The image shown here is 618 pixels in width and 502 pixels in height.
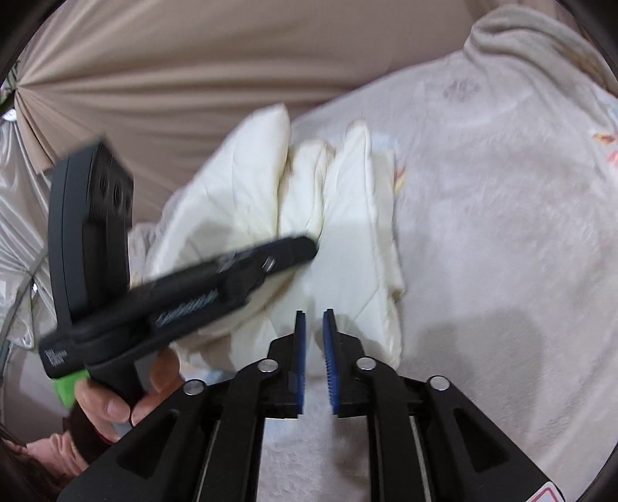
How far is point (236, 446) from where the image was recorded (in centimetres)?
4.4

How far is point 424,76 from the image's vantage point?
328 mm

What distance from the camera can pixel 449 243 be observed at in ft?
0.62

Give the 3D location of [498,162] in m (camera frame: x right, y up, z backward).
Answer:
(0.206, 0.108, -0.184)

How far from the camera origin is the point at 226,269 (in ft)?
0.37

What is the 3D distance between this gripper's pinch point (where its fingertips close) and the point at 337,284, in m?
0.04

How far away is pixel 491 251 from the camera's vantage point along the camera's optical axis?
0.16 metres

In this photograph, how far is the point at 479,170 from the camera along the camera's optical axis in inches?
7.78

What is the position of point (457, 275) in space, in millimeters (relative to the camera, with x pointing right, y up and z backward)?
(121, -12, -170)

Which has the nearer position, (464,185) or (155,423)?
(155,423)

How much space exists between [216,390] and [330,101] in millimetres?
542

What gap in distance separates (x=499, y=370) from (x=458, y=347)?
0.124 feet

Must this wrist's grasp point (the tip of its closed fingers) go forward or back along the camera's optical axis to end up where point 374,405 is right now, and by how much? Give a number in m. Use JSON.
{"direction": "back", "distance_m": 0.068}

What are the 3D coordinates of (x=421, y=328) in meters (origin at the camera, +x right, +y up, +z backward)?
(0.086, -0.052, -0.166)

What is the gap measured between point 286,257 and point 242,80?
467mm

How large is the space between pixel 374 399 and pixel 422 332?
122mm

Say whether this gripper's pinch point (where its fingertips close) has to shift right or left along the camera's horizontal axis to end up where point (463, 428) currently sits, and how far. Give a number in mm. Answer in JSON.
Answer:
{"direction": "right", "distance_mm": 48}

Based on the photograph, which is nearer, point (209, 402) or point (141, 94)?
point (209, 402)

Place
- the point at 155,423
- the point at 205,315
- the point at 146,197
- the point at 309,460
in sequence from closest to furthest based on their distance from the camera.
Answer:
the point at 155,423, the point at 205,315, the point at 309,460, the point at 146,197

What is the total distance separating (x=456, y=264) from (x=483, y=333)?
2.53 inches

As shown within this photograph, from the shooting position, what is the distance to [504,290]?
13.6 cm

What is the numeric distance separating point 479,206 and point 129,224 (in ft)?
0.90

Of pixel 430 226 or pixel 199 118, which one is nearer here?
pixel 430 226

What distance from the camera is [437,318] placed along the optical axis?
16.3 cm

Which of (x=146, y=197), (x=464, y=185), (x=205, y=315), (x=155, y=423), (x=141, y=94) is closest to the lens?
(x=155, y=423)

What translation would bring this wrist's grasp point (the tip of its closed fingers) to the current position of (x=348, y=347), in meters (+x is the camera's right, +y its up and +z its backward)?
(0.015, 0.000, 0.034)

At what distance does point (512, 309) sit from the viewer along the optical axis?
0.409 ft
